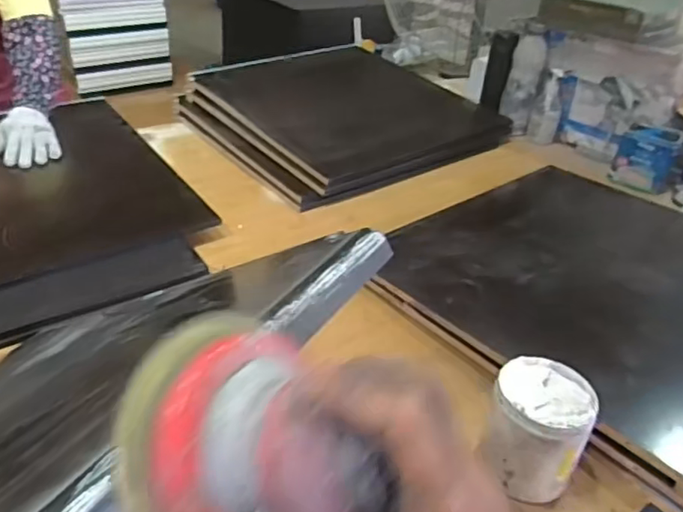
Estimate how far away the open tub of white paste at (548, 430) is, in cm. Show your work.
Edge pixels: (540, 356), (540, 504)
True span: about 16.0 cm
Apparent span = 504 - 356 = 148 px
Focal length: about 600 px
Distance = focal length * true span / apparent span = 600 * 16.0 / 148 = 64.9 cm
